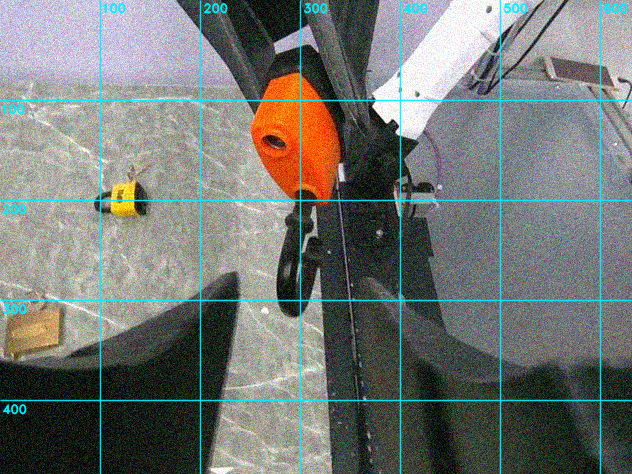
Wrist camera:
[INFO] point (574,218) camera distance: 23.7 in
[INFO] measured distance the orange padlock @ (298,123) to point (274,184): 18.5 in
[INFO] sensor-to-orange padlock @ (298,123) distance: 5.0 in
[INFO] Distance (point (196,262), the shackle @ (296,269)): 16.3 in
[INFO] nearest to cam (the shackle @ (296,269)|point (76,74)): the shackle @ (296,269)
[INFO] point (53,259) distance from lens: 19.7 in
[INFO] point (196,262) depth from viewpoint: 20.3 in
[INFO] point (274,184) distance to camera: 23.3 in
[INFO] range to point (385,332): 4.1 in
